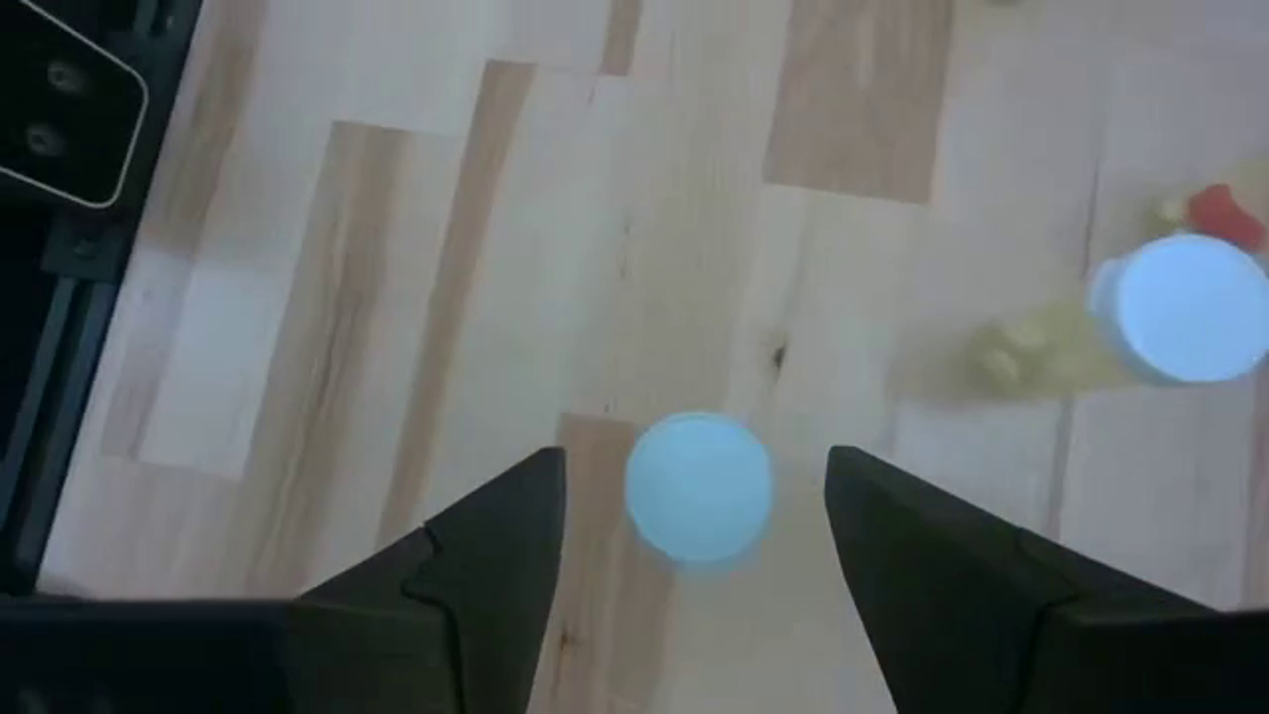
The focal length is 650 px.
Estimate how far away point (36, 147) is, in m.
0.165
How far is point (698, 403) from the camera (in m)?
0.178
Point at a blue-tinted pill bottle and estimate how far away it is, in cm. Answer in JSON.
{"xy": [698, 486], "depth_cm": 11.4}
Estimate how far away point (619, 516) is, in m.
0.176
